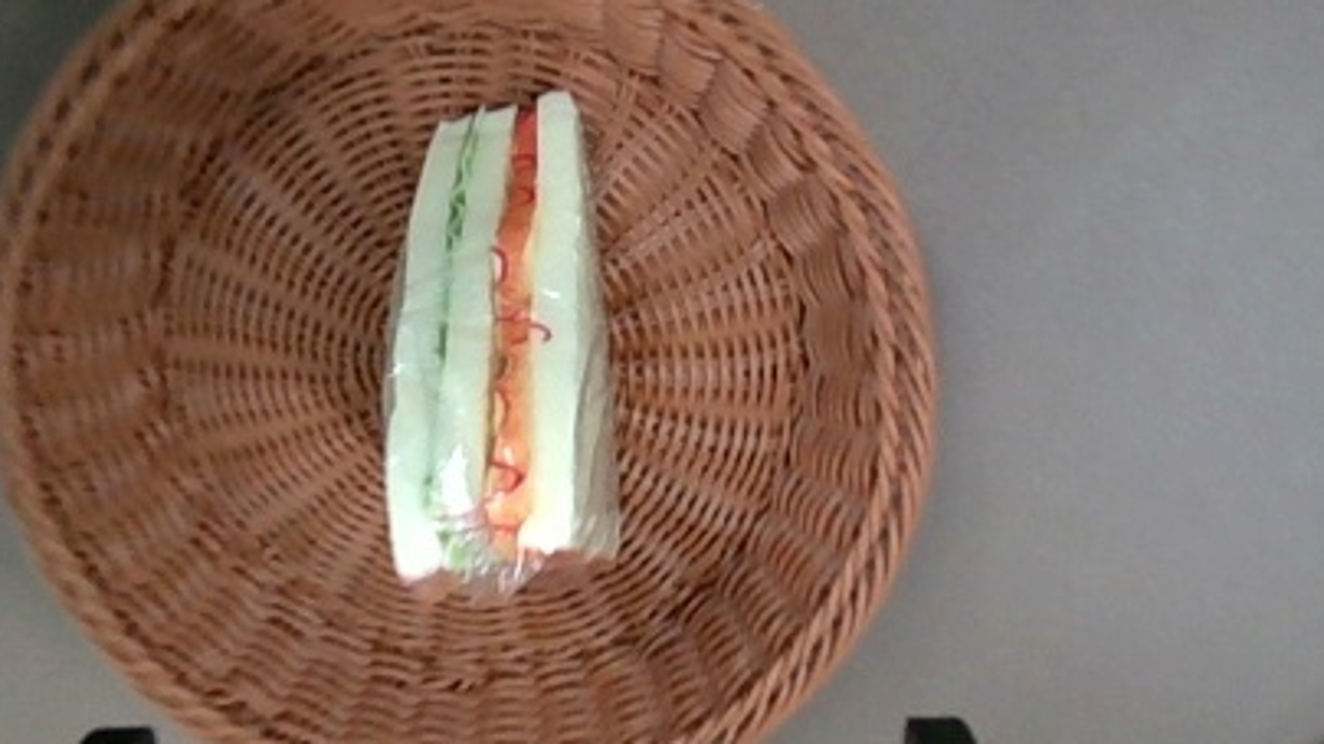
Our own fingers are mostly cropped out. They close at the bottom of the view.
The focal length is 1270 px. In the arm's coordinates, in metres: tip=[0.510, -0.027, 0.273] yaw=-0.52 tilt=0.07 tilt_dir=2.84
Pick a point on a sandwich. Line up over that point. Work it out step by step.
Sandwich: pixel (493, 342)
Spot straight below the gripper: (702, 346)
Error right in the image ≈ -0.051 m
Error up in the image ≈ 0.017 m
Image right, in the arm's axes = (cos(yaw), sin(yaw)) = (cos(-0.52), sin(-0.52)) = (0.868, -0.497)
Image up, in the arm's axes = (-sin(yaw), cos(yaw)) = (0.497, 0.868)
Move = error right · image right + error up · image up = -0.051 · (0.868, -0.497) + 0.017 · (0.497, 0.868) = (-0.036, 0.040) m
New position = tip + move = (0.510, -0.027) + (-0.036, 0.040) = (0.474, 0.013) m
Distance to move = √((-0.036)² + 0.040²) = 0.054 m
Lined up before moving (within 0.02 m)? 0.054 ≥ 0.02, so no
